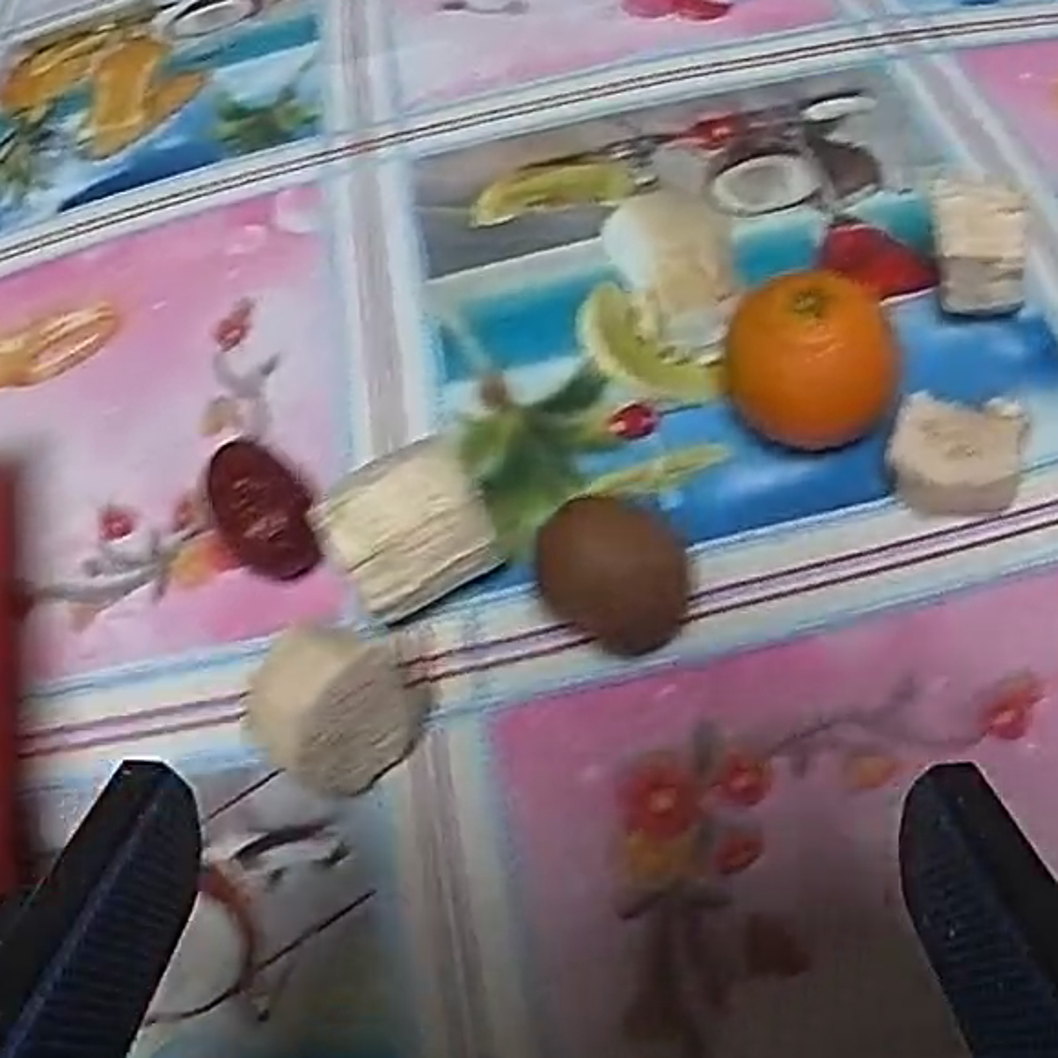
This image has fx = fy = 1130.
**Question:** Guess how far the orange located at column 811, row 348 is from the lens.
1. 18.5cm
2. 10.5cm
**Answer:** 1

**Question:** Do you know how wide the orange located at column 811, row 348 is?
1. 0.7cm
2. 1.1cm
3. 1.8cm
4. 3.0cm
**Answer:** 4

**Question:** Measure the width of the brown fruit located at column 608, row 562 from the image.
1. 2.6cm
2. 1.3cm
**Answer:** 1

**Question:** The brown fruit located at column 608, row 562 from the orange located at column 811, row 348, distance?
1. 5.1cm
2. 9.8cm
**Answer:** 1

